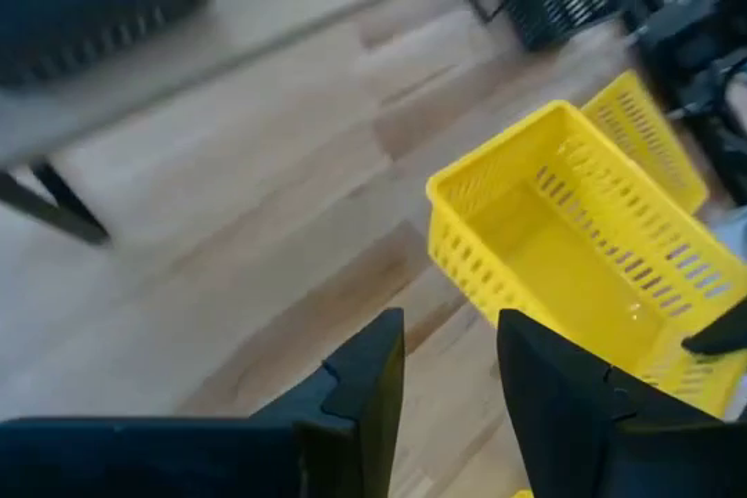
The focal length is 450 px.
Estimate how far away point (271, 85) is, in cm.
35.1
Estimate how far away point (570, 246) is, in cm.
30.2
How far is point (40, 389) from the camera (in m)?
0.263
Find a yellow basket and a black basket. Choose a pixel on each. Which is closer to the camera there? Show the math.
Yellow basket: pixel (567, 242), depth ≈ 30.3 cm
Black basket: pixel (558, 22), depth ≈ 45.1 cm
Compare the depths: 30.3 < 45.1
Answer: yellow basket
